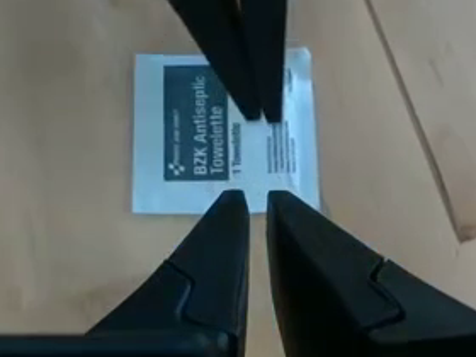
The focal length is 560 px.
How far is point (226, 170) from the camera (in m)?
0.172
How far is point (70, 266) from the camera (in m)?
0.169
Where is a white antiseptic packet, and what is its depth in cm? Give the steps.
Position in the image: (208, 153)
Endpoints: (134, 135), (316, 129)
Span in pixels = sqrt((316 - 134)^2 + (135 - 129)^2) = 182 px
Real span: about 5.7 cm
Distance from the camera = focal length * real span / span in pixels = 560 * 5.7 / 182 = 17.5 cm
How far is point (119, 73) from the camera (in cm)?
17.9
